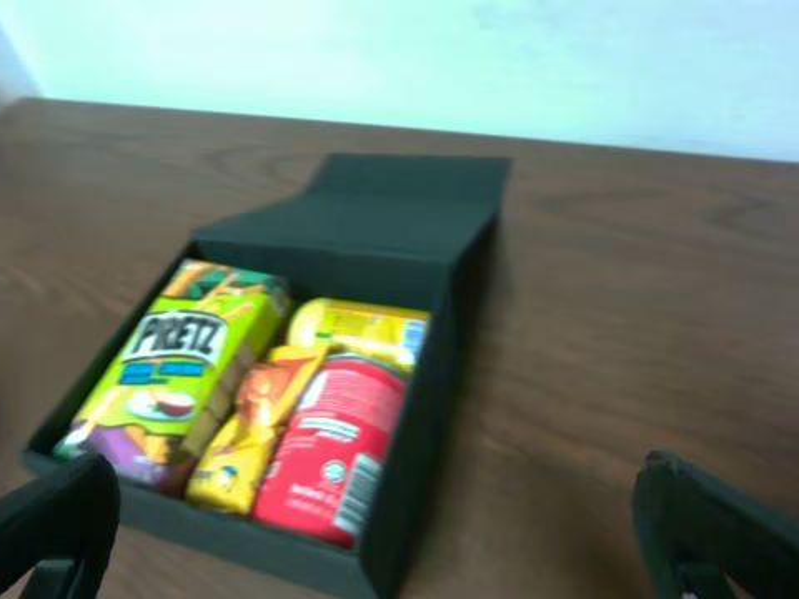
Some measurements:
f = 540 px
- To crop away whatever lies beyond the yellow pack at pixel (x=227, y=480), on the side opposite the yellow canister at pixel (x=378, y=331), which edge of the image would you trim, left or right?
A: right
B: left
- B
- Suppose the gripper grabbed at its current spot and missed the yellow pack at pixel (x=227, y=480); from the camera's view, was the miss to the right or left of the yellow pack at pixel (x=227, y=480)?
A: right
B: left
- A
